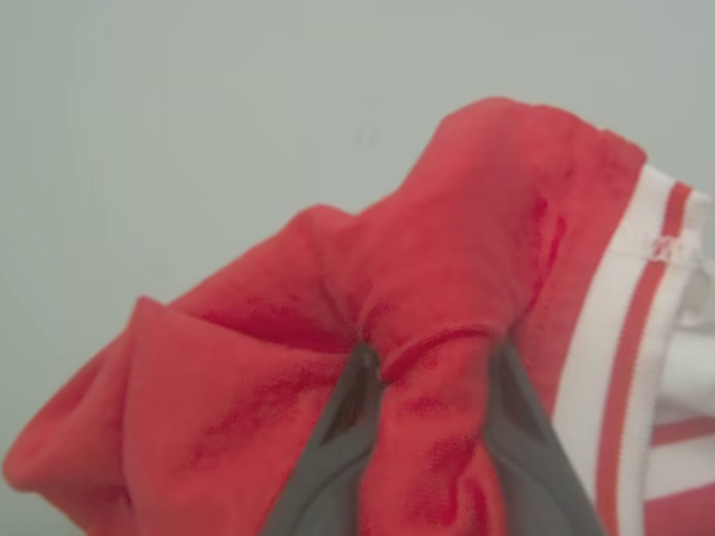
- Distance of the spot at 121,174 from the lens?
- about 48.3 cm
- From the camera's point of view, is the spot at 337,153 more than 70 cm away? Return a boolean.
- false
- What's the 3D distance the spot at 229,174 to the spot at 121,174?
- about 7.8 cm
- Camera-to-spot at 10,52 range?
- about 46.1 cm
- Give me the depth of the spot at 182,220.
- about 49.2 cm
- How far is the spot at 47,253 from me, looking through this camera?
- about 50.1 cm
